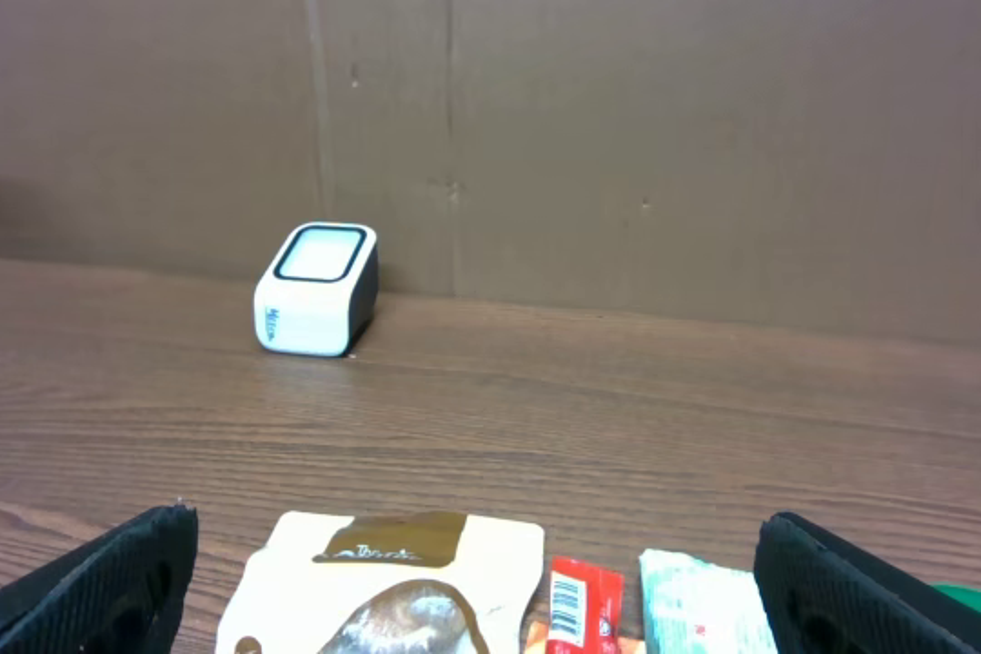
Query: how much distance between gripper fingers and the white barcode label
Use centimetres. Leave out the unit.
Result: 18.8
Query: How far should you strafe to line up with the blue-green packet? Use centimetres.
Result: right 10.4
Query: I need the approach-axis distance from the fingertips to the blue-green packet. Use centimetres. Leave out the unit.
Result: 12.2
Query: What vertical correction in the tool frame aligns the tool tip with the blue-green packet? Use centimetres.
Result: down 15.7
